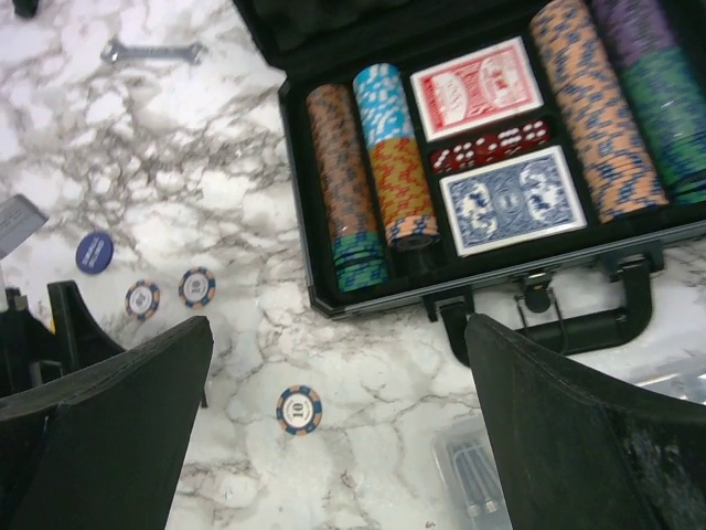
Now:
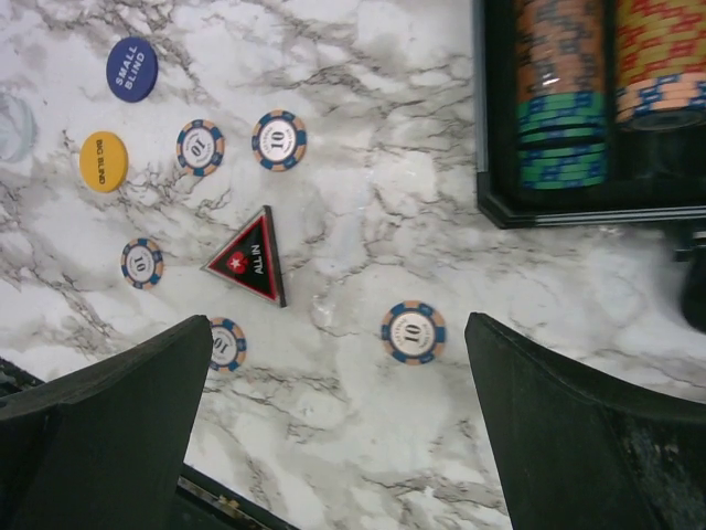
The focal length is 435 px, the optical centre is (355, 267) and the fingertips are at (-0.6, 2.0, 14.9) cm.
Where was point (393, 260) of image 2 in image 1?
[279, 358]
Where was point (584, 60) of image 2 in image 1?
[357, 216]
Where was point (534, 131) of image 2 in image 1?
[339, 258]
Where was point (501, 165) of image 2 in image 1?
[327, 280]
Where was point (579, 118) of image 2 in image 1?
[360, 247]
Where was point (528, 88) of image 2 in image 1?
[333, 235]
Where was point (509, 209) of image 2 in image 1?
[329, 306]
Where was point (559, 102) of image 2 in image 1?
[348, 240]
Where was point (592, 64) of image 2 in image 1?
[363, 217]
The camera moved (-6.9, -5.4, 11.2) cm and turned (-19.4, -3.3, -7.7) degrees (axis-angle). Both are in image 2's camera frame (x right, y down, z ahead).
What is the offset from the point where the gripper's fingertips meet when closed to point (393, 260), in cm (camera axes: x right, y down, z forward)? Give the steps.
In image 1: (279, 358)
Lens distortion: small
With the camera's turn undone = (279, 358) rotated by (19.4, 3.3, 7.7) degrees = (304, 200)
Parallax in x = 304 - 393 = -89 px
Pixels from centre = 304 - 355 = -51 px
Depth = (focal length * move right - pixels from centre * move ahead) / parallax = (435 * (-6.9) - (-51) * 11.2) / (-89) = (-3001.5 - (-571.2)) / (-89) = -2430.3 / (-89) = 27.3 cm
Right of the camera = (x - centre x) * depth / focal length = (393 - 355) * 27.3 / 435 = 2.4 cm
Down from the camera = (y - centre y) * depth / focal length = (260 - 267) * 27.3 / 435 = -0.4 cm
From the fingertips = (right, down, depth) - fingertips = (2.4, -0.4, 27.3) - (-0.6, 2.0, 14.9) = (3.0, -2.4, 12.4) cm
Would the fingertips close on that exact spot? no
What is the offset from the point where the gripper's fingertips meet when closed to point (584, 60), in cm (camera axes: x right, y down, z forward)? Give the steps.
In image 1: (357, 216)
Lens distortion: small
With the camera's turn undone = (357, 216) rotated by (19.4, 3.3, 7.7) degrees = (402, 57)
Parallax in x = 402 - 584 = -182 px
Pixels from centre = 402 - 355 = 47 px
Depth = (focal length * move right - pixels from centre * move ahead) / parallax = (435 * (-6.9) - 47 * 11.2) / (-182) = (-3001.5 - 526.4) / (-182) = -3527.9 / (-182) = 19.4 cm
Right of the camera ~ 10.3 cm
Down from the camera ~ -9.4 cm
From the fingertips = (right, down, depth) - fingertips = (10.3, -9.4, 19.4) - (-0.6, 2.0, 14.9) = (10.9, -11.4, 4.5) cm
Would the fingertips close on that exact spot? no
